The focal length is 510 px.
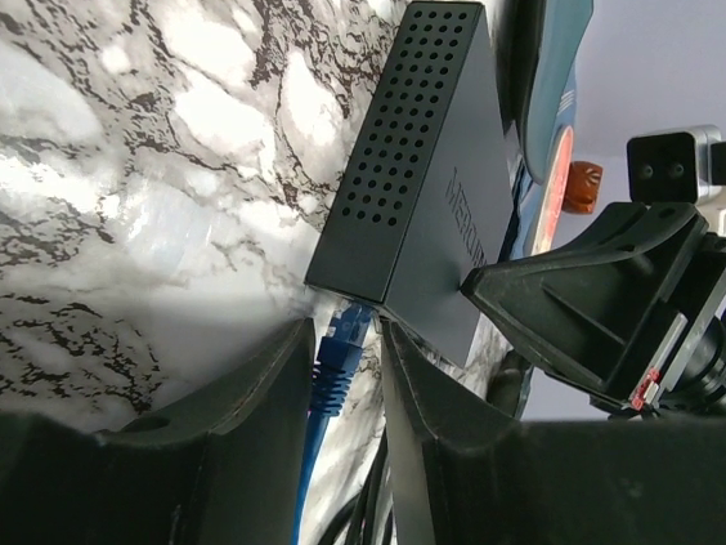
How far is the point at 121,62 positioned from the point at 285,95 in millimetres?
45

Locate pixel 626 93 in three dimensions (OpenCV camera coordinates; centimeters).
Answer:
(34.0, -23.1, 64.7)

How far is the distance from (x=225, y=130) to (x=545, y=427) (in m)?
0.09

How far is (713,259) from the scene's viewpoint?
0.781ft

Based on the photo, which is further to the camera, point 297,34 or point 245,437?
point 297,34

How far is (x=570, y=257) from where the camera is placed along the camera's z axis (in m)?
0.23

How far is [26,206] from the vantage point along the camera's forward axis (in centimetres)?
7.0

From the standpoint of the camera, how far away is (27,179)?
0.228 ft

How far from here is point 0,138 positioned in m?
0.07

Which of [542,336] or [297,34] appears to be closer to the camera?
[297,34]

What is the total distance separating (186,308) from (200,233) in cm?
1.6

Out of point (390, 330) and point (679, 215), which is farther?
point (679, 215)

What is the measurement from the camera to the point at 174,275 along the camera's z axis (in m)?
0.10

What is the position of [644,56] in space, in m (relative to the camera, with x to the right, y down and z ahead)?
(0.322, -0.247, 0.572)

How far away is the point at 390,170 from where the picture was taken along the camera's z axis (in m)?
0.15

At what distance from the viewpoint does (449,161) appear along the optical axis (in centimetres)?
16.2

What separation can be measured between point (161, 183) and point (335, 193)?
2.63 inches
